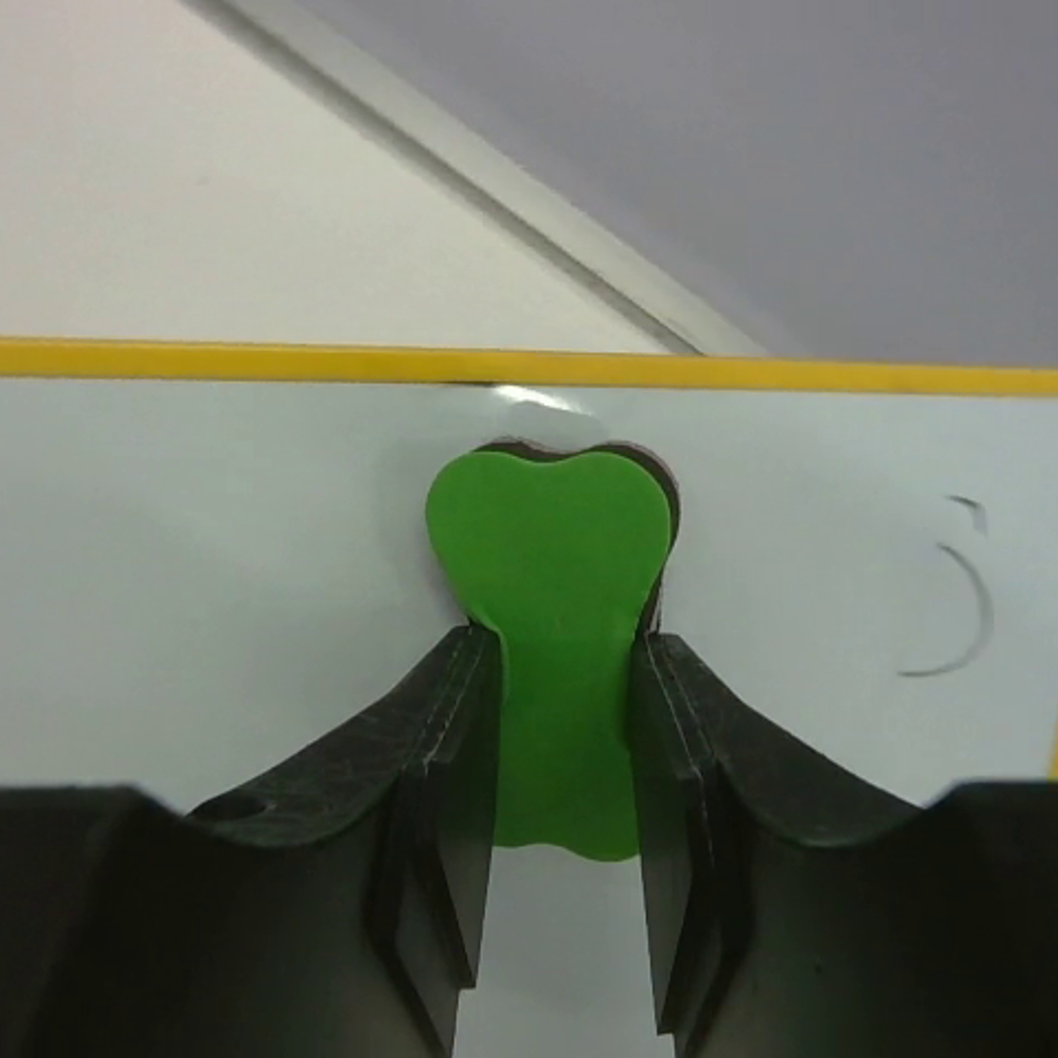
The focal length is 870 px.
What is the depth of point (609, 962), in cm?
20.1
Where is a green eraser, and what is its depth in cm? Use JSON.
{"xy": [549, 545], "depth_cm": 13.5}
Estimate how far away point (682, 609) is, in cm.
17.5
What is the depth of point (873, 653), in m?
0.19
